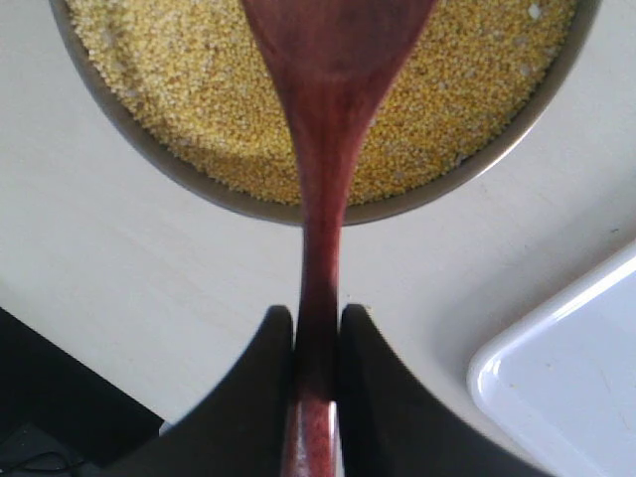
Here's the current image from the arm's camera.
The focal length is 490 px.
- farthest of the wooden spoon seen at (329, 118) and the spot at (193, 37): The spot at (193, 37)
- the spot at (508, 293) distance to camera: 10 inches
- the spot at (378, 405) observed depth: 3 inches
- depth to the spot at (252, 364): 4 inches
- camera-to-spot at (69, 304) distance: 10 inches
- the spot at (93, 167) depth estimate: 9 inches
